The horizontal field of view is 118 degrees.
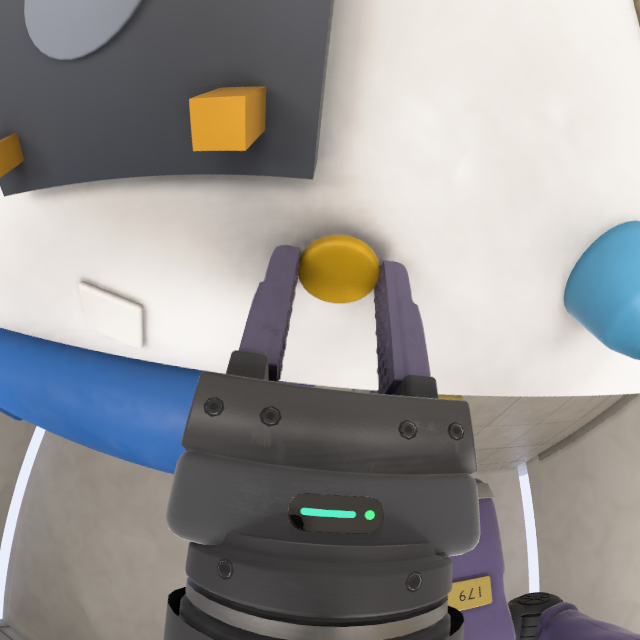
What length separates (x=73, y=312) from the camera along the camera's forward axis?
0.184 metres

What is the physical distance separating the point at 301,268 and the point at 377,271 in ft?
0.101

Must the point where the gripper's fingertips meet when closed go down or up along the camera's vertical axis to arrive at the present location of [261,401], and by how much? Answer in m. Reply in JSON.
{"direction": "down", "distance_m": 0.040}

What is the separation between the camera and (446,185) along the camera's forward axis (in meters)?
0.107

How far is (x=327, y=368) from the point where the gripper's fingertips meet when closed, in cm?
9.6

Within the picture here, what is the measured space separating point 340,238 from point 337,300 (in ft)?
0.101

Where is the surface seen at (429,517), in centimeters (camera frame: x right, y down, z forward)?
(2.3, 4.1, 5.3)

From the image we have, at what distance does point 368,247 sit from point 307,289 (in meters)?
0.032

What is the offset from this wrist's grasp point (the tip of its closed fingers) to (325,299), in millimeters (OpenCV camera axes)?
(-6, 13, 8)

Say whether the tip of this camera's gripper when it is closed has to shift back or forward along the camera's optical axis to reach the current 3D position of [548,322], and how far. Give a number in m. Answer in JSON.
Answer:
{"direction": "forward", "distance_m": 0.030}

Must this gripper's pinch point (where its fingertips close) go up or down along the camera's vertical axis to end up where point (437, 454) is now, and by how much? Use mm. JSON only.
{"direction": "down", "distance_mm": 53}

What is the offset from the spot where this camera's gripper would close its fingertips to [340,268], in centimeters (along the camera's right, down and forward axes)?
(0.0, 0.1, -0.6)

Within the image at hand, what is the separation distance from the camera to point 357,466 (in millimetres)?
60

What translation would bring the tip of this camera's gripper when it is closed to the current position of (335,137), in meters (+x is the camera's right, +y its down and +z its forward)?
(-0.002, -0.043, -0.031)

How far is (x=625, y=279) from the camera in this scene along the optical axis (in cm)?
9.7

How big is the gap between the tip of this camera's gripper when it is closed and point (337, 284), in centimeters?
0.7

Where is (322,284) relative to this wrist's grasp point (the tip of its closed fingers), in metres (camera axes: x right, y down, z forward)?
(-0.007, 0.007, 0.001)

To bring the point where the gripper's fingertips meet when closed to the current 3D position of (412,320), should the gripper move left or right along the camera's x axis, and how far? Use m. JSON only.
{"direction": "right", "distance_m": 0.023}

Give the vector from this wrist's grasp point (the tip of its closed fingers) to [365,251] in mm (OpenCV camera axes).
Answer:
(9, -4, -12)

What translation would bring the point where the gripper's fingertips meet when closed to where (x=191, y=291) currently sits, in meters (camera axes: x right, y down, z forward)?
(-0.079, 0.006, 0.032)
